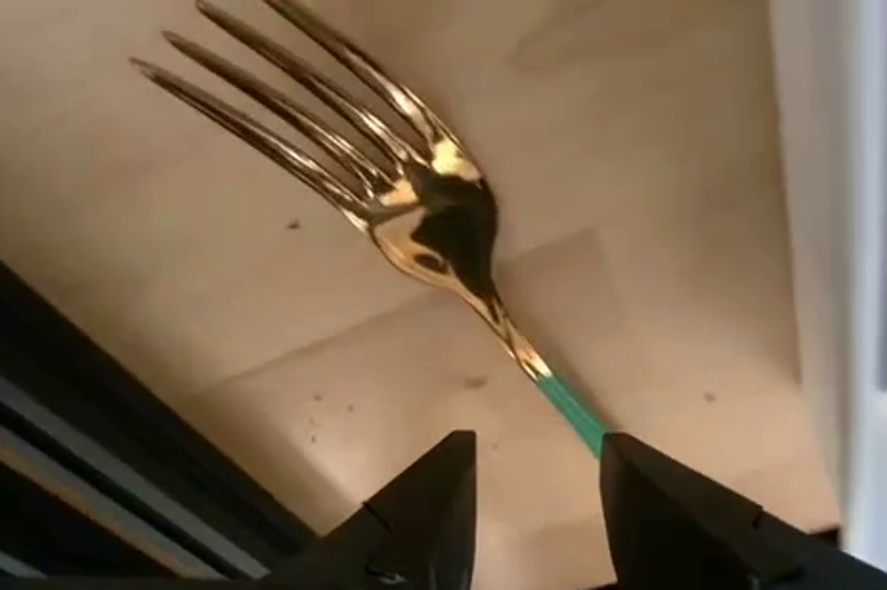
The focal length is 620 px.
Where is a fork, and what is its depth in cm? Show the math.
Pixel: (415, 201)
Endpoints: (376, 245), (461, 144)
Apparent span = sqrt((461 - 376)^2 + (245 - 144)^2) = 132 px
Physical span: about 2.6 cm
Depth = focal length * physical span / apparent span = 620 * 2.6 / 132 = 12.2 cm
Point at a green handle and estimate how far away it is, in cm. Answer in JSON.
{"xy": [585, 426], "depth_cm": 15.8}
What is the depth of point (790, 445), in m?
0.17
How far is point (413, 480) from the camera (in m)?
0.08
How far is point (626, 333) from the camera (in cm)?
13.9
